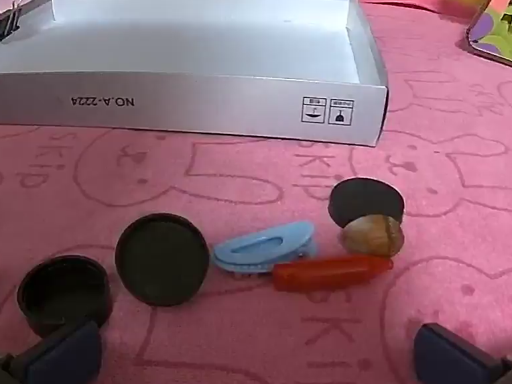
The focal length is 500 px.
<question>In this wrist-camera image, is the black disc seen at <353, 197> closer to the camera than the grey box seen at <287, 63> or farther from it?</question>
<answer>closer</answer>
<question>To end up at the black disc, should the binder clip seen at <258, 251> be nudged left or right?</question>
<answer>right</answer>
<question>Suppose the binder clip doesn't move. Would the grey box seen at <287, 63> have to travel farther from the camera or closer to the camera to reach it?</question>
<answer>closer</answer>
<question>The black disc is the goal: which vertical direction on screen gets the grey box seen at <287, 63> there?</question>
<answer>down</answer>
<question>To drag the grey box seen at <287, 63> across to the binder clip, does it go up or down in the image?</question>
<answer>down</answer>
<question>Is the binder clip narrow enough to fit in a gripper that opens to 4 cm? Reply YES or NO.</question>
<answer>YES</answer>
